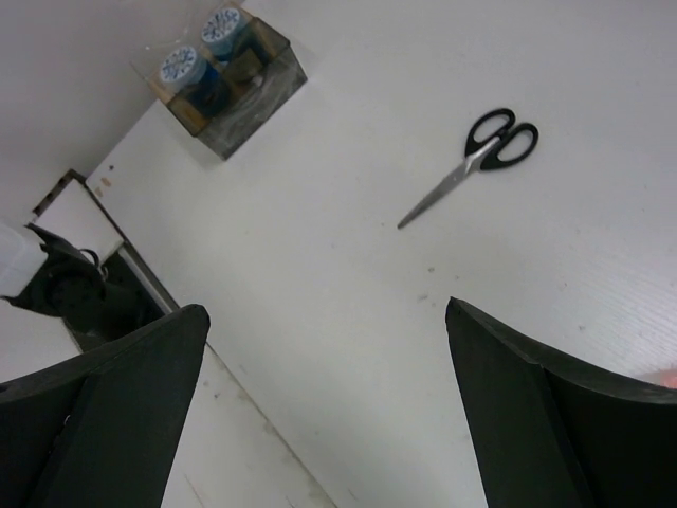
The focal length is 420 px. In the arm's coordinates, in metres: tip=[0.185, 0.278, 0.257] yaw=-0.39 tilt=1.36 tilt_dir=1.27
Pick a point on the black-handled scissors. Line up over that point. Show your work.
Black-handled scissors: pixel (482, 152)
Where the gripper would land: (441, 397)
Offset right in the image: about 0.068 m
Offset up in the image: about 0.219 m
Image right, in the arm's axes = (cos(yaw), sin(yaw)) = (cos(-0.39), sin(-0.39)) = (0.925, -0.380)
Image up, in the arm's axes = (-sin(yaw), cos(yaw)) = (0.380, 0.925)
Move = offset right * image right + offset up * image up = 0.068 * (0.925, -0.380) + 0.219 * (0.380, 0.925) = (0.146, 0.177) m
Goal = tip + move = (0.185, 0.278) + (0.146, 0.177) = (0.331, 0.455) m
Length of the move = sqrt(0.146^2 + 0.177^2) = 0.229 m
Lined up before the move (within 0.02 m)? 0.229 >= 0.02, so no
